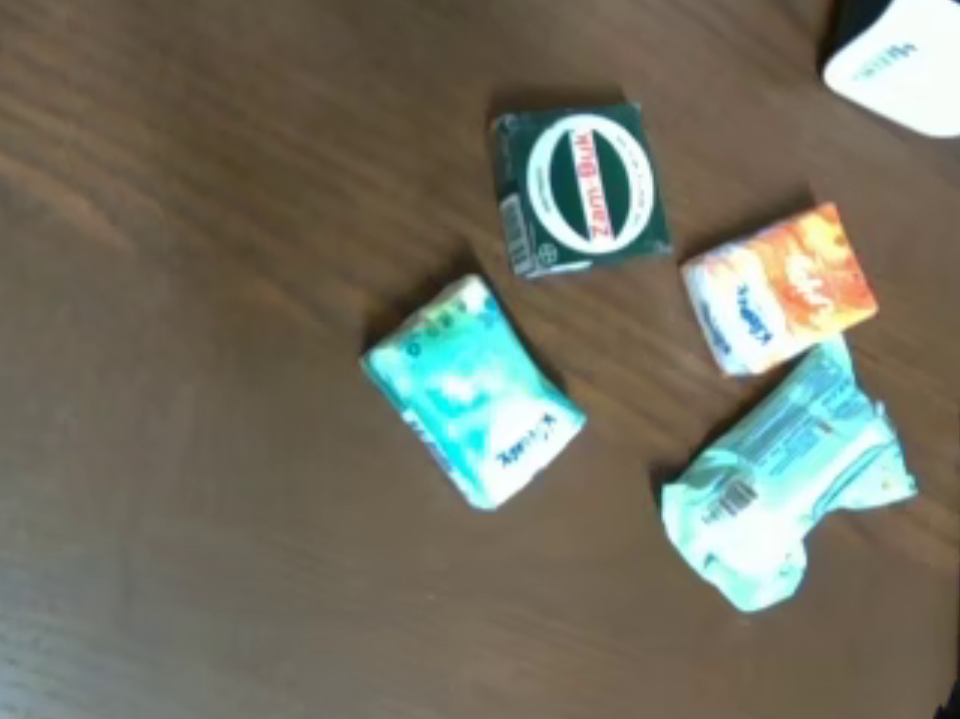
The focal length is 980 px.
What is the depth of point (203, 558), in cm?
35.1
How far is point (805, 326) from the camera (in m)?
0.414
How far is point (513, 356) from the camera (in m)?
0.362
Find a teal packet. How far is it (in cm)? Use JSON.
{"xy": [492, 416], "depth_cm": 36.0}
